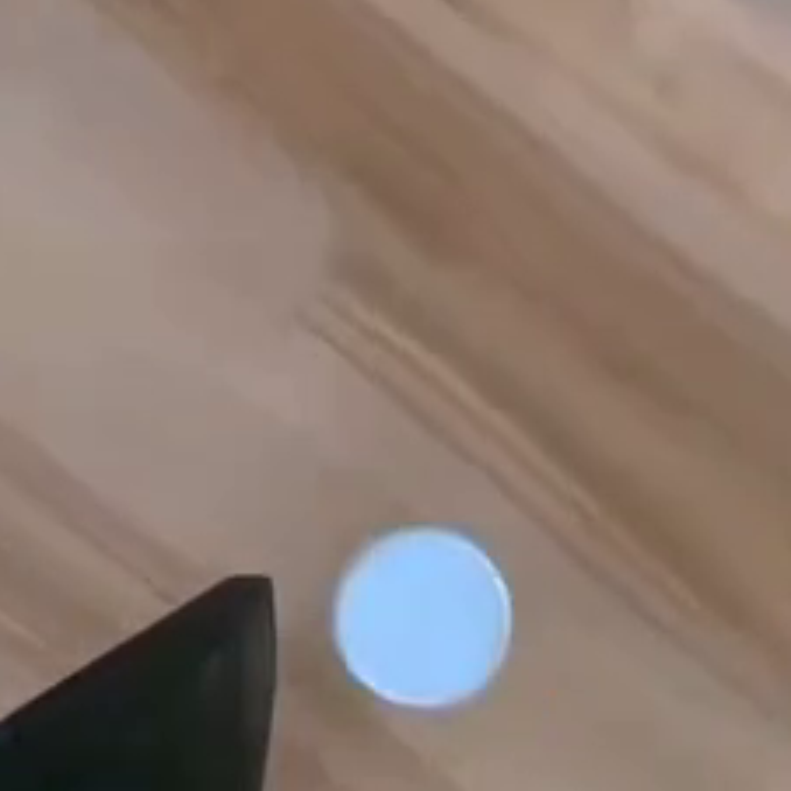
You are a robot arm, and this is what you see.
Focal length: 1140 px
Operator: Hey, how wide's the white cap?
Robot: Roughly 3.5 centimeters.
